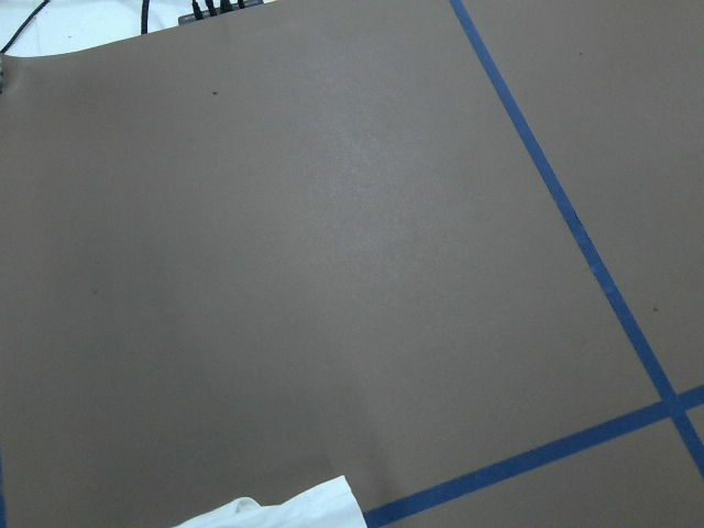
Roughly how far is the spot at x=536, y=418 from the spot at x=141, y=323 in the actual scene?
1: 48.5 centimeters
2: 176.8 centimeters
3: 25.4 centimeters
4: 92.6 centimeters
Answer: 3
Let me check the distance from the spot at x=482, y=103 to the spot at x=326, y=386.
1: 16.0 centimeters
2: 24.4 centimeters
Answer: 2
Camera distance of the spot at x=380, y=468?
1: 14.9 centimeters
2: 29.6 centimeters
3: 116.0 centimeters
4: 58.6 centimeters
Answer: 2
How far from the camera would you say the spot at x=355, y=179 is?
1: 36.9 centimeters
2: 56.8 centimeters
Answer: 1
